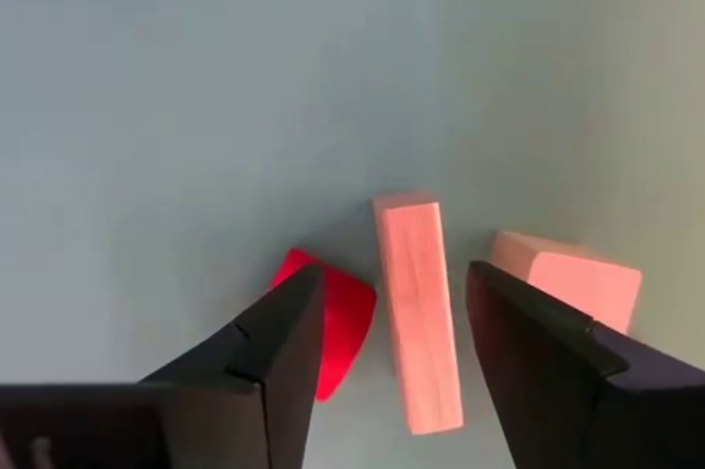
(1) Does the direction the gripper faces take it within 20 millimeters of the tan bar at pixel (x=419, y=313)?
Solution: yep
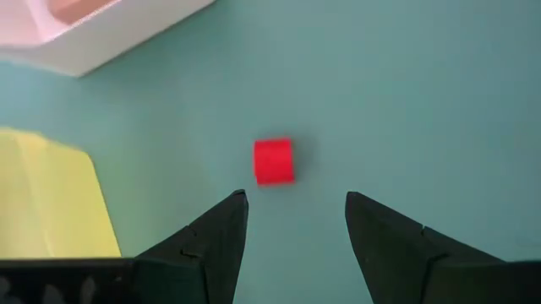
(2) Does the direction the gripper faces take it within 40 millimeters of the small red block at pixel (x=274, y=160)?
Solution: yep
